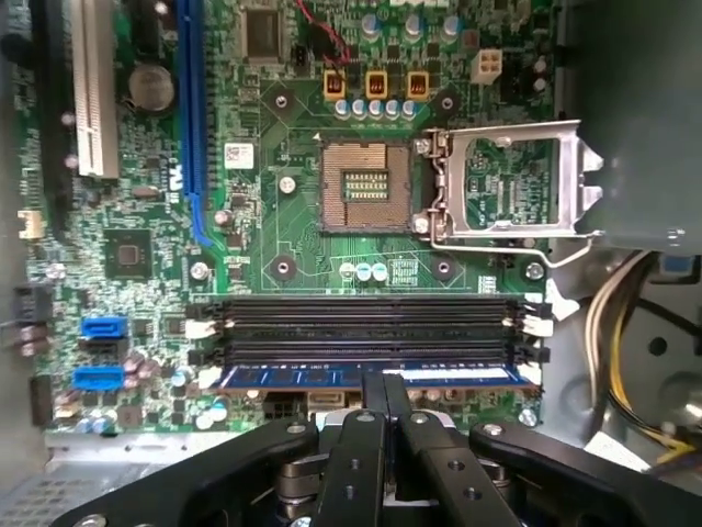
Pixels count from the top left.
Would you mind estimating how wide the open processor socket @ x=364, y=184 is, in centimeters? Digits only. 4.0
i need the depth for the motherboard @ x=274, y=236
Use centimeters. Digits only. 20.2
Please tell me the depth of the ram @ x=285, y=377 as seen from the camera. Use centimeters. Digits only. 19.3
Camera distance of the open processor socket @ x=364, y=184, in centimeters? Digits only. 19.9
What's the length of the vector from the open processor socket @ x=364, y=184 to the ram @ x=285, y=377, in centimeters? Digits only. 9.4
